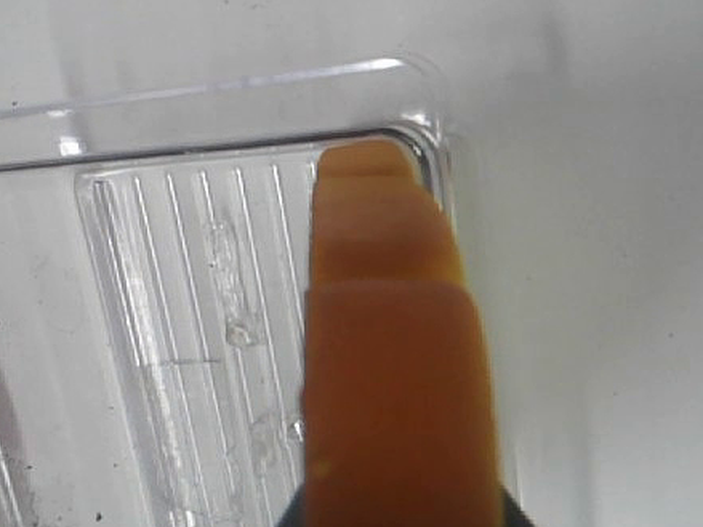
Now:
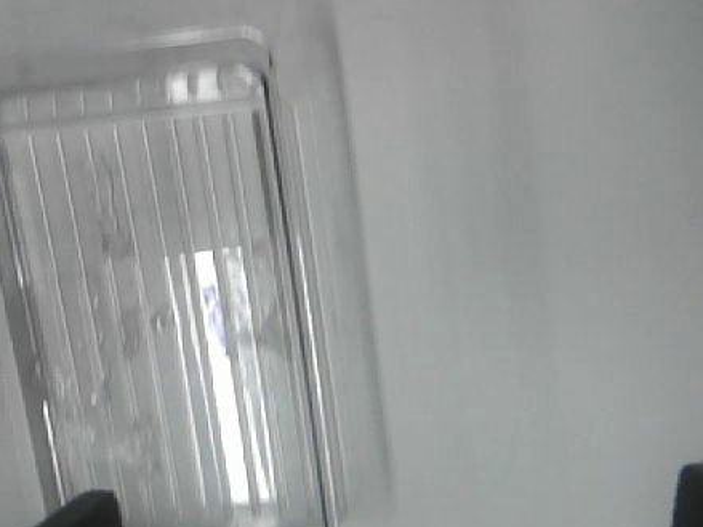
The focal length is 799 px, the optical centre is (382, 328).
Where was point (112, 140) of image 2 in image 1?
[236, 188]
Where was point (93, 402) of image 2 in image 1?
[224, 515]
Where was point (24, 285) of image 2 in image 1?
[142, 365]
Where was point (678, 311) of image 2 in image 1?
out of view
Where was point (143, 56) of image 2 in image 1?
[273, 69]
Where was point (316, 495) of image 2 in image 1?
out of view
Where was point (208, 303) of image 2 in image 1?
hidden
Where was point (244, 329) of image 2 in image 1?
hidden
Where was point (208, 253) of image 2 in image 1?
hidden
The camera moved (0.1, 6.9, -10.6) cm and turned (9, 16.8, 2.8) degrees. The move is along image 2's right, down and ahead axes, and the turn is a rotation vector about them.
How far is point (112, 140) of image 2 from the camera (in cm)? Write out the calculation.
In image 1: (236, 188)
Lens distortion: small
With the camera's turn undone = (236, 188) rotated by (-9, -16.8, -2.8) degrees = (-28, 322)
Disparity in y = 322 - 140 = 182 px
Pixels from centre = 322 - 328 = -6 px
Depth = (focal length * move down - pixels from centre * move ahead) / disparity = (799 * 6.9 - (-6) * (-10.6)) / 182 = (5513.1 - 63.6) / 182 = 5449.5 / 182 = 29.9 cm
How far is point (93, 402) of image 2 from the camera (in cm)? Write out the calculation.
In image 1: (224, 515)
Lens distortion: small
With the camera's turn undone = (224, 515) rotated by (-9, -16.8, -2.8) degrees = (-45, 700)
Disparity in y = 700 - 402 = 298 px
Pixels from centre = 700 - 328 = 372 px
Depth = (focal length * move down - pixels from centre * move ahead) / disparity = (799 * 6.9 - 372 * (-10.6)) / 298 = (5513.1 - (-3943.2)) / 298 = 9456.3 / 298 = 31.7 cm
